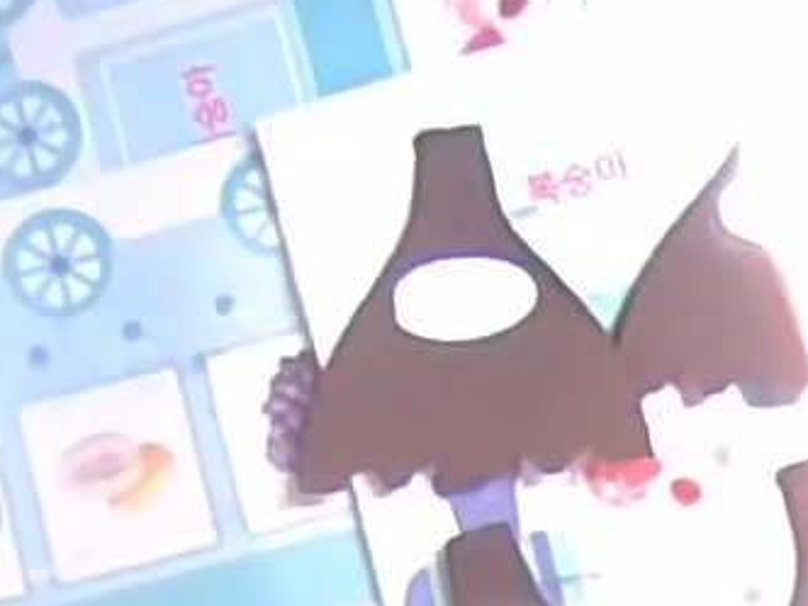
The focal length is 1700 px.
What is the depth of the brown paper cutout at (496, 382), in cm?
58.8
